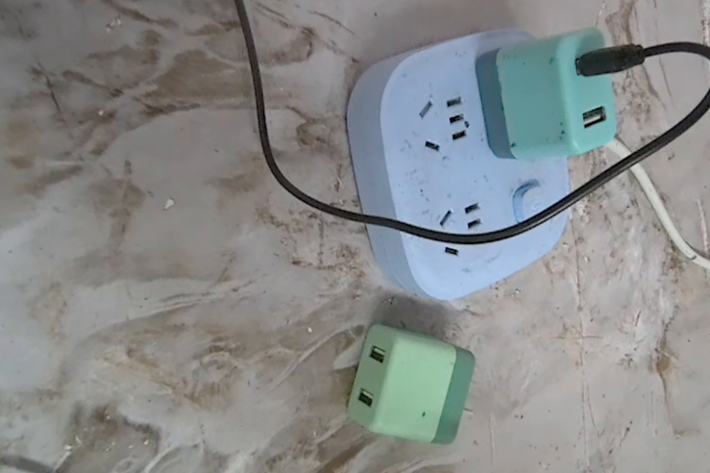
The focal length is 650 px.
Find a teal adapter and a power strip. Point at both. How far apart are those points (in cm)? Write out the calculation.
Teal adapter: pixel (547, 105), depth ≈ 23.5 cm
Power strip: pixel (431, 173), depth ≈ 25.7 cm
Gap in the image plane ≈ 4.5 cm
Depth gap = 25.7 − 23.5 = 2.2 cm
Total distance = √(gap in the image plane² + depth gap²) = √(4.5² + 2.2²) = 5.0 cm
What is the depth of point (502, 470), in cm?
34.4
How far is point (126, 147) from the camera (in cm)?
22.3
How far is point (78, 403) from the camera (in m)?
0.225
